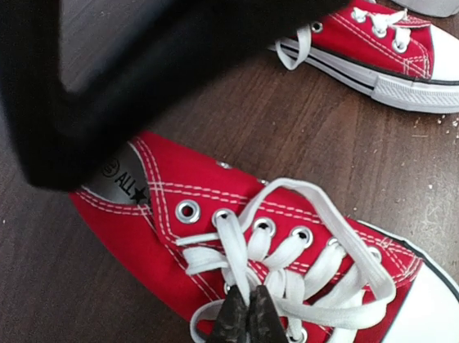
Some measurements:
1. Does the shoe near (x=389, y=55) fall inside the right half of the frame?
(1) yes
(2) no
1
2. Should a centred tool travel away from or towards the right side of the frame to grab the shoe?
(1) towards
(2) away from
1
